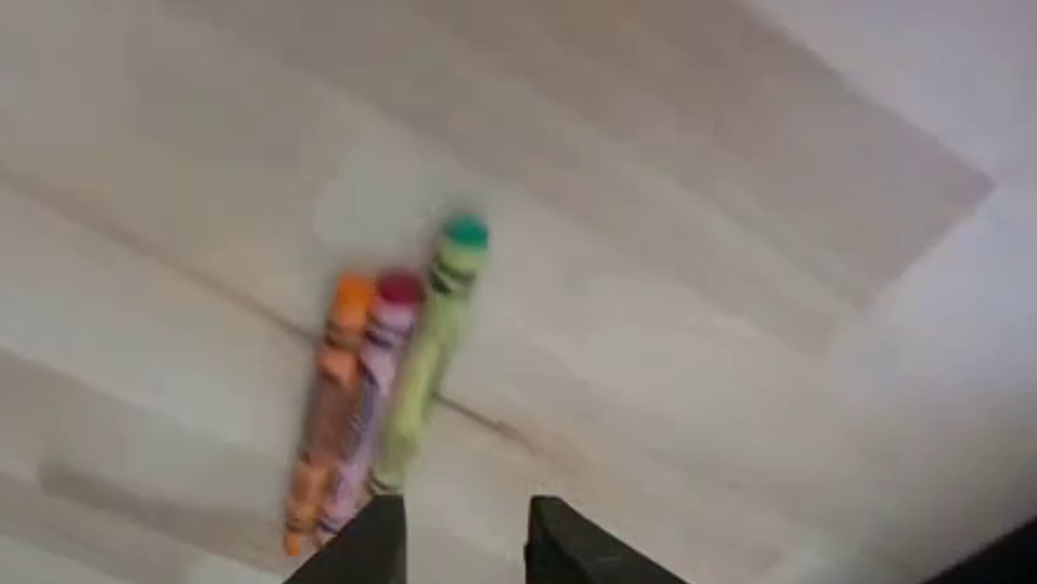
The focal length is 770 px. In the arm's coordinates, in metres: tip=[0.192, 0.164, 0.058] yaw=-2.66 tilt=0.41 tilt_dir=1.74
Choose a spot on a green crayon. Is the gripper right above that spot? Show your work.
Green crayon: at (456, 263)
Going straight down, the gripper lands at: (503, 294)
Offset right in the image ~ -0.009 m
Offset up in the image ~ 0.009 m
Image right, in the arm's axes = (cos(yaw), sin(yaw)) = (cos(-2.66), sin(-2.66)) = (-0.886, -0.463)
Image up, in the arm's axes = (-sin(yaw), cos(yaw)) = (0.463, -0.886)
Move = offset right * image right + offset up * image up = -0.009 * (-0.886, -0.463) + 0.009 * (0.463, -0.886) = (0.012, -0.004) m
Target = tip + move = (0.192, 0.164) + (0.012, -0.004) = (0.204, 0.160) m
Distance to move = sqrt(0.012**2 + (-0.004)**2) = 0.013 m
Lined up (within 0.02 m)? 0.013 < 0.02, so yes
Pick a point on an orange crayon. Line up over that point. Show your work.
Orange crayon: at (336, 376)
Going straight down, the gripper lands at: (503, 294)
Offset right in the image ~ -0.033 m
Offset up in the image ~ -0.018 m
Image right, in the arm's axes = (cos(yaw), sin(yaw)) = (cos(-2.66), sin(-2.66)) = (-0.886, -0.463)
Image up, in the arm's axes = (-sin(yaw), cos(yaw)) = (0.463, -0.886)
Move = offset right * image right + offset up * image up = -0.033 * (-0.886, -0.463) + (-0.018) * (0.463, -0.886) = (0.021, 0.031) m
Target = tip + move = (0.192, 0.164) + (0.021, 0.031) = (0.213, 0.195) m
Distance to move = sqrt(0.021**2 + 0.031**2) = 0.037 m
Already lined up (within 0.02 m)? 0.037 >= 0.02, so no
